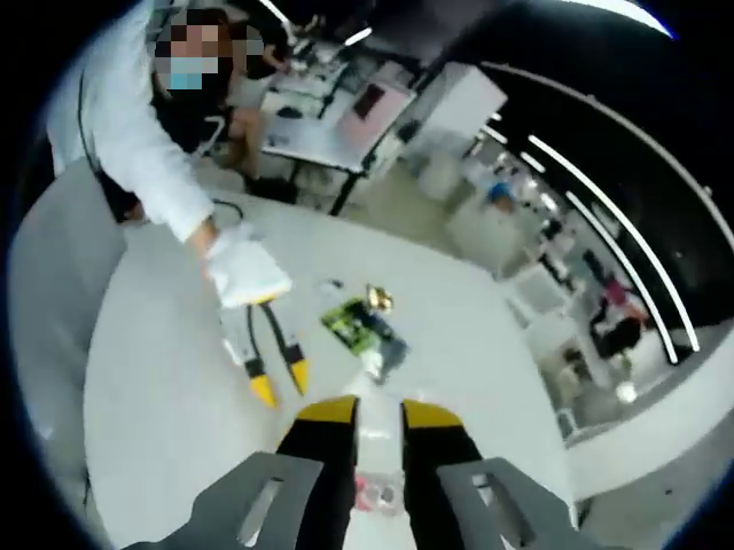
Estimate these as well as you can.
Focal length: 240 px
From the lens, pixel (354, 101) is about 646 mm away.
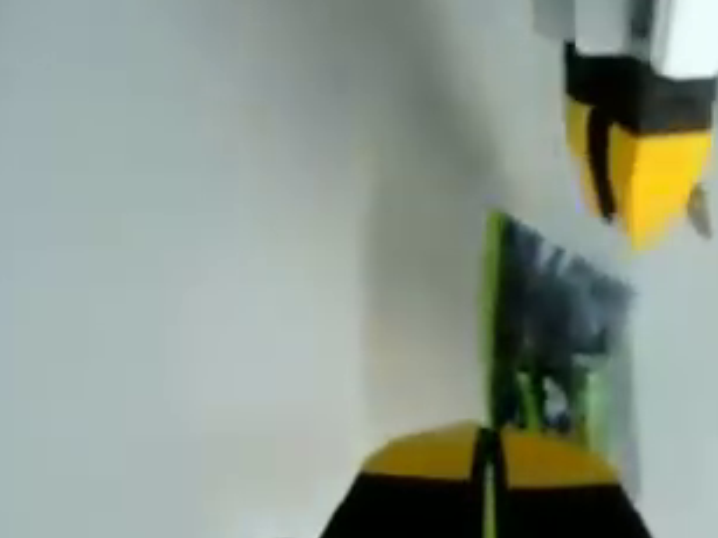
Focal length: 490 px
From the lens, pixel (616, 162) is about 135 mm away.
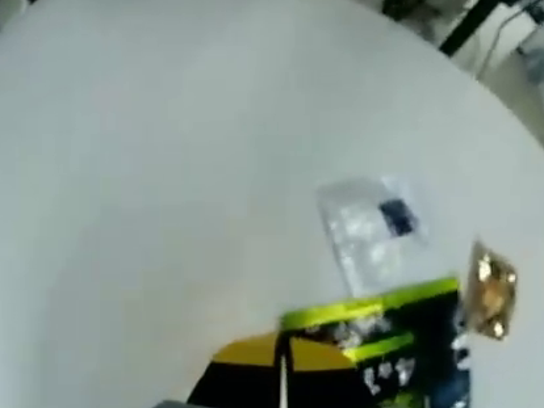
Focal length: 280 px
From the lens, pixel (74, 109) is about 140 mm away.
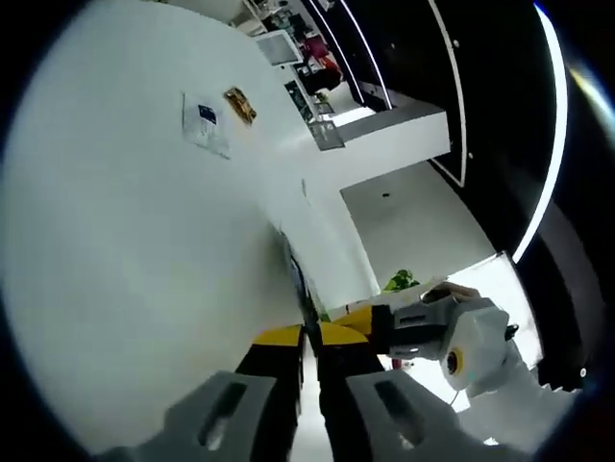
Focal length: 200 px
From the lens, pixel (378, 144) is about 2551 mm away.
